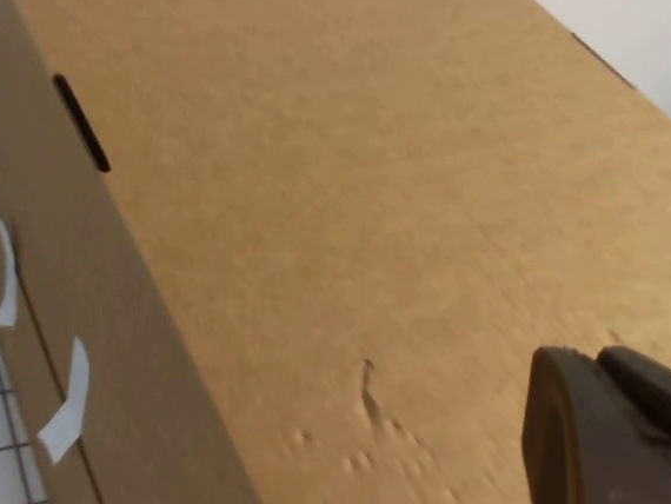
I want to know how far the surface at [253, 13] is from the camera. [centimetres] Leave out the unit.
30
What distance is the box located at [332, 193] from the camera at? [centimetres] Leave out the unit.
23
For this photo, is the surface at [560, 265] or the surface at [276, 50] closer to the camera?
surface at [560, 265]
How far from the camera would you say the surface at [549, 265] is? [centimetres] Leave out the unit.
24
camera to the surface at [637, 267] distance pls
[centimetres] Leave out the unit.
25
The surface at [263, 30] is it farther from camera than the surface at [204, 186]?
Yes.
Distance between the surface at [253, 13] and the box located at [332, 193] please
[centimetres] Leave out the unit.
11
